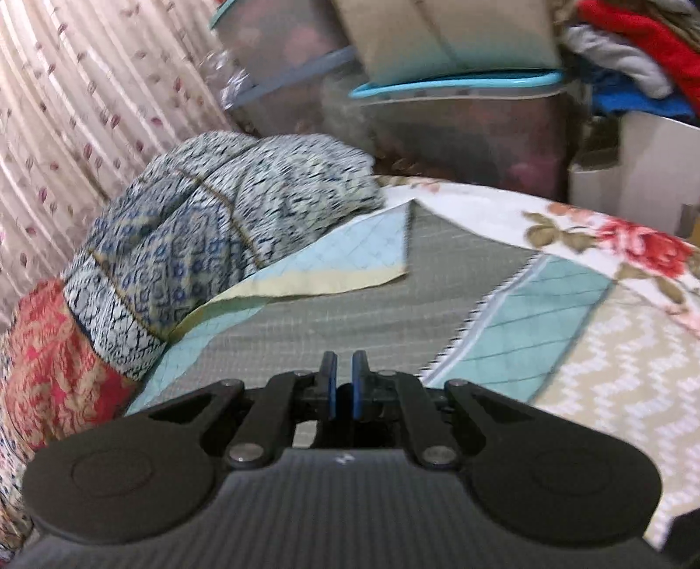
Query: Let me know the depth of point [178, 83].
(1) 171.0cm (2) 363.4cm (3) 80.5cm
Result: (3)
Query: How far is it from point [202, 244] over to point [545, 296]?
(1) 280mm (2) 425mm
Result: (2)
